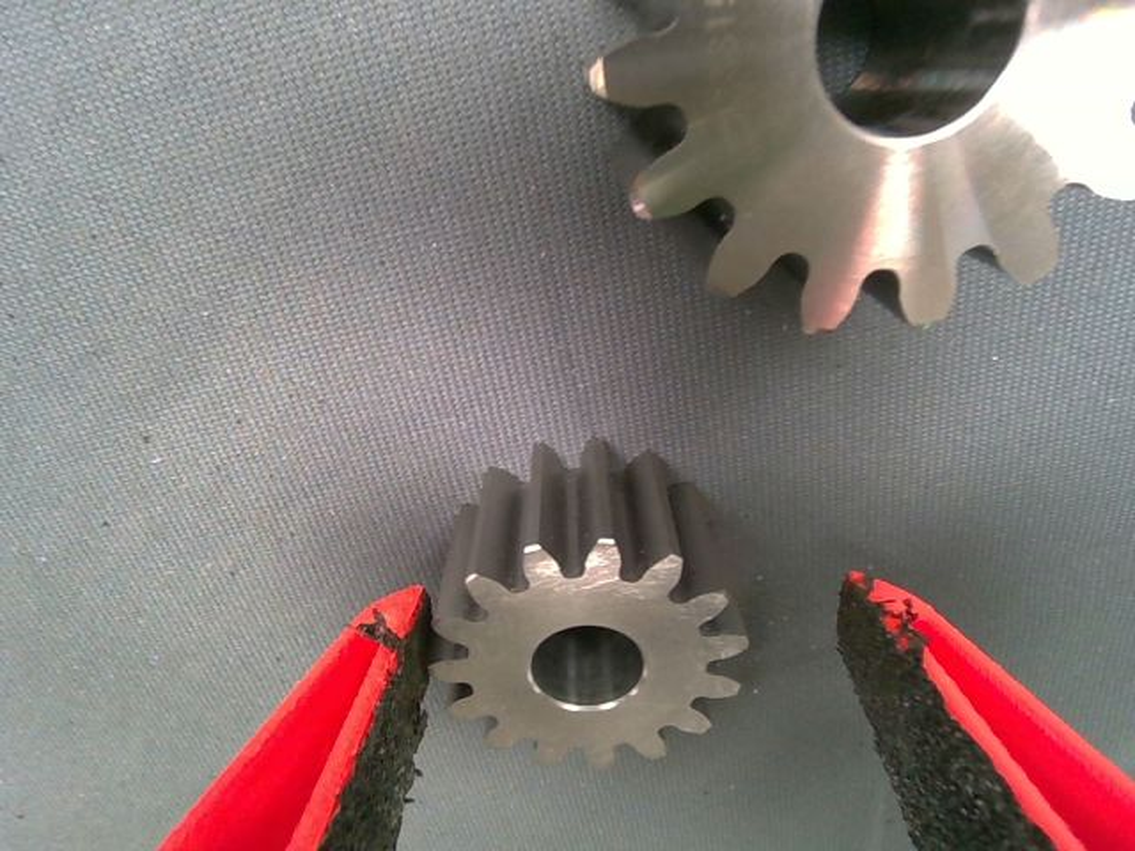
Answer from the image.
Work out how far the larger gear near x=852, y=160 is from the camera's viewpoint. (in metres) 0.058 metres.
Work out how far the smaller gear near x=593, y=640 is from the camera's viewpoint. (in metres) 0.094 metres.
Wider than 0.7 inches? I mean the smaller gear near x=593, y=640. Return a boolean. True
